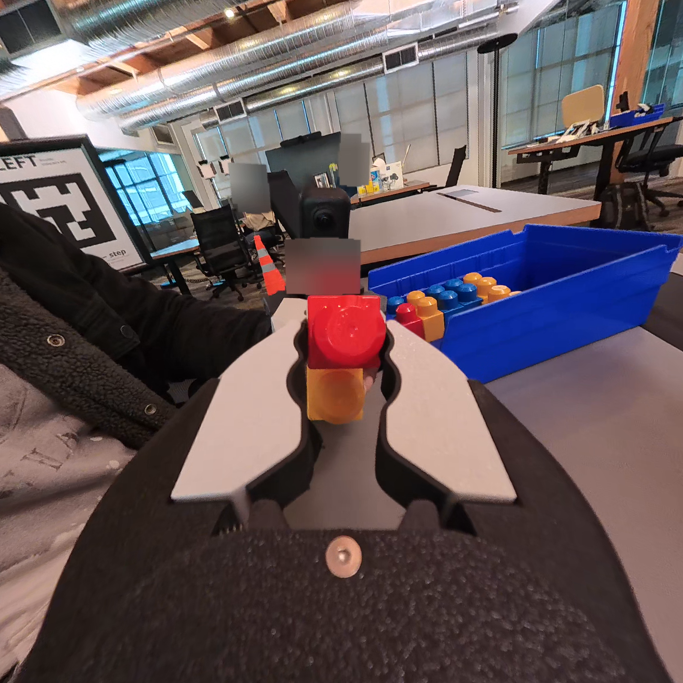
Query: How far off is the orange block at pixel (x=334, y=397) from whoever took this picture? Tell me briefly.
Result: Around 14.3 cm.
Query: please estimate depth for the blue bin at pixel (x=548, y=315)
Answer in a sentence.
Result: The depth is 30.7 cm.
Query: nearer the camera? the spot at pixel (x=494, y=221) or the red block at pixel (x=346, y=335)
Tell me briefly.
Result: The red block at pixel (x=346, y=335), it seems.
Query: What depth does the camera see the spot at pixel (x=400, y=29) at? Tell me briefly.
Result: Somewhere near 468.2 cm.
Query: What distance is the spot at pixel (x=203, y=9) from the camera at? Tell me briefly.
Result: Approximately 285.9 cm.
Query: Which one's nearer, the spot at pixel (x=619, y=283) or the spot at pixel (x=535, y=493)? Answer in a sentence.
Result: The nearer one is the spot at pixel (x=535, y=493).
